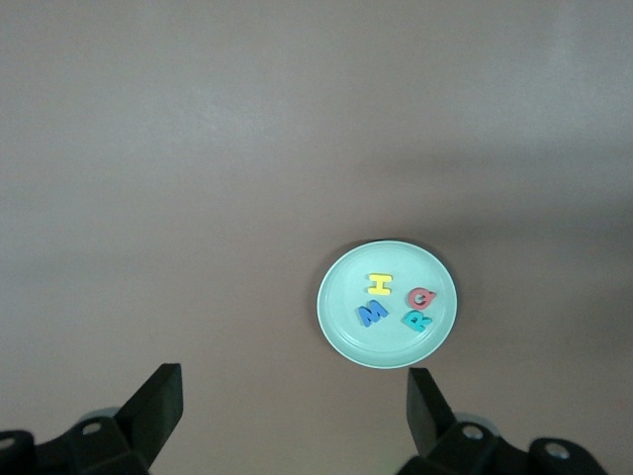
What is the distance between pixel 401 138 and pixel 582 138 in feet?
0.788

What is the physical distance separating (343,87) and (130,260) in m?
0.398

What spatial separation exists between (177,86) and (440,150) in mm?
363

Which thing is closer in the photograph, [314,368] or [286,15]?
[286,15]

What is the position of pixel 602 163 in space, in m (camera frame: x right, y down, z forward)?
(0.383, -0.105, 0.513)

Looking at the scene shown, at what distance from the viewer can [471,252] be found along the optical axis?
551 mm

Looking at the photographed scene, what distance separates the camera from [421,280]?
1.832 feet

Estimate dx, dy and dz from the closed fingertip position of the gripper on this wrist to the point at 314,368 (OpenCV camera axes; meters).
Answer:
(0.001, 0.139, 0.444)

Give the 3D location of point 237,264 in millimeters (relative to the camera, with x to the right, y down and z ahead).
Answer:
(-121, 34, 568)

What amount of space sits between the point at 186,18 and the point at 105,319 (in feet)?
1.492

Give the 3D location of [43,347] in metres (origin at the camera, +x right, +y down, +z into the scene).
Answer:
(-0.449, 0.172, 0.617)

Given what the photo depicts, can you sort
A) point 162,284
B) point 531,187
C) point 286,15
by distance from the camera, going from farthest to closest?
point 162,284, point 531,187, point 286,15

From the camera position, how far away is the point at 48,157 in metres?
0.538

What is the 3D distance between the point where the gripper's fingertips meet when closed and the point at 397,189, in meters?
0.409

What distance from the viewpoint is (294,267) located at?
1.858 feet

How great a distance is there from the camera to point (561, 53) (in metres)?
0.482

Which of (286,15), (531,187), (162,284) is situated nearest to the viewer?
(286,15)

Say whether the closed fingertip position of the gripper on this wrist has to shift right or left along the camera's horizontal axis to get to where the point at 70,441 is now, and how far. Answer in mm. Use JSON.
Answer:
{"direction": "left", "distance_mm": 55}

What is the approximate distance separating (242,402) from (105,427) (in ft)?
1.869

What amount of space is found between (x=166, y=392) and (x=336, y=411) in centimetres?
54.5

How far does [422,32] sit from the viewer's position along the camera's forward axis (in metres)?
0.481

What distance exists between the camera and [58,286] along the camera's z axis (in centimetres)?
58.8

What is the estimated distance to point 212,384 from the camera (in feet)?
2.042

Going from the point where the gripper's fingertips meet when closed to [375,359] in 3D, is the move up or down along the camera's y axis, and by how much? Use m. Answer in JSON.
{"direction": "down", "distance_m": 0.117}

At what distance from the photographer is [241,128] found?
51.9 cm

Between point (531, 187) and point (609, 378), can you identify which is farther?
point (609, 378)
